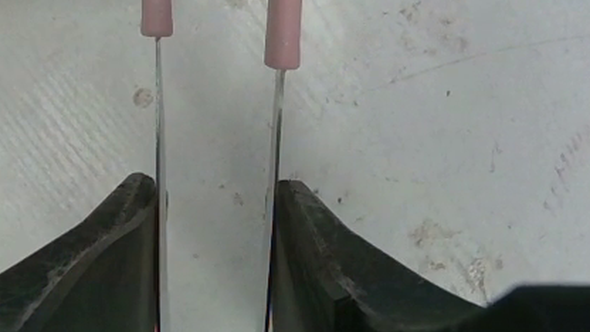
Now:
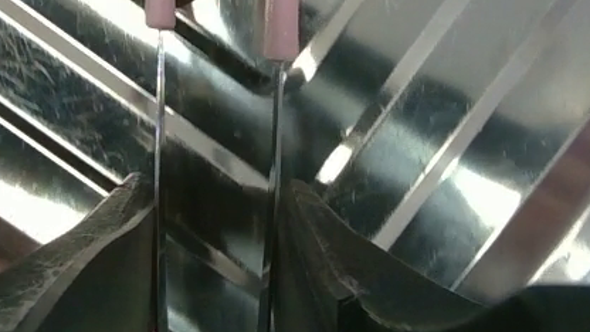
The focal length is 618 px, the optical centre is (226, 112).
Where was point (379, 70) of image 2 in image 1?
out of view
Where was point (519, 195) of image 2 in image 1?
out of view
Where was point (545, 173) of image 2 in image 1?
out of view
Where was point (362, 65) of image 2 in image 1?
out of view
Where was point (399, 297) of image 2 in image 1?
on the gripper
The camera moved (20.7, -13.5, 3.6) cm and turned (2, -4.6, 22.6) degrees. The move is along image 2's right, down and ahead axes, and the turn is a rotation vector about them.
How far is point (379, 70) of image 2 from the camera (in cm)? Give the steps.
Match in image 1: out of view, so can't triangulate
Depth by eye: about 15.8 cm
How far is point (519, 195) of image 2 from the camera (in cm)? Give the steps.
Match in image 1: out of view, so can't triangulate
Depth by eye: about 16.1 cm
